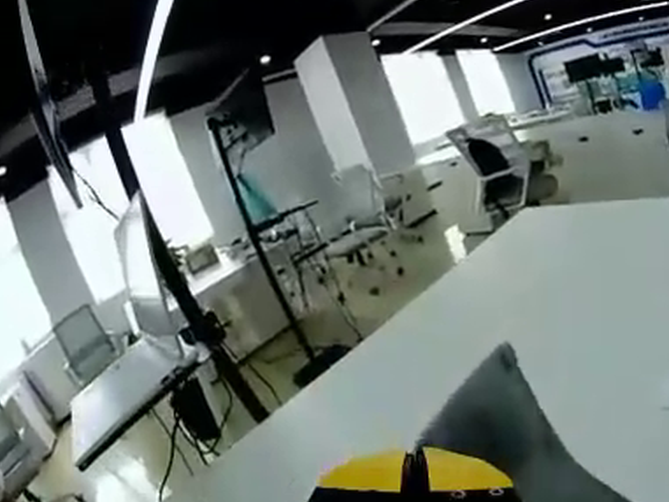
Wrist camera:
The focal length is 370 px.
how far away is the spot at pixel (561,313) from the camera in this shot 41.8 centimeters
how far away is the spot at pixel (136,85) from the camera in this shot 331.0 centimeters
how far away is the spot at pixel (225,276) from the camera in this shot 199.7 centimeters
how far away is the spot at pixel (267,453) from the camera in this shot 41.7 centimeters
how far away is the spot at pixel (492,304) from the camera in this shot 52.3 centimeters
